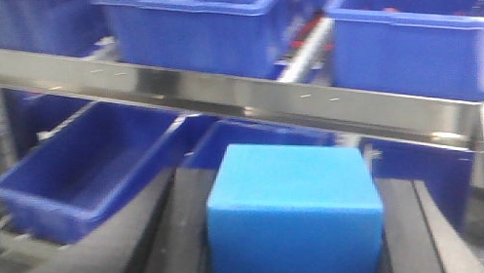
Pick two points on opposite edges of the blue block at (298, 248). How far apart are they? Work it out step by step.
True size ~ 3.3 cm
Opposite edges: (210, 247), (379, 249)
Apparent size = sqrt((379 - 210)**2 + (249 - 247)**2) = 169 px
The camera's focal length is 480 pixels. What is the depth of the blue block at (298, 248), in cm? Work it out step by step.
Depth = focal length * true size / apparent size = 480 * 3.3 / 169 = 9.4 cm
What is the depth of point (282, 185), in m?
0.099
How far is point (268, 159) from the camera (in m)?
0.109
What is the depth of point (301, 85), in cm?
91.6
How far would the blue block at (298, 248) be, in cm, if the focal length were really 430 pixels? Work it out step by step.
Depth = focal length * true size / apparent size = 430 * 3.3 / 169 = 8.4 cm
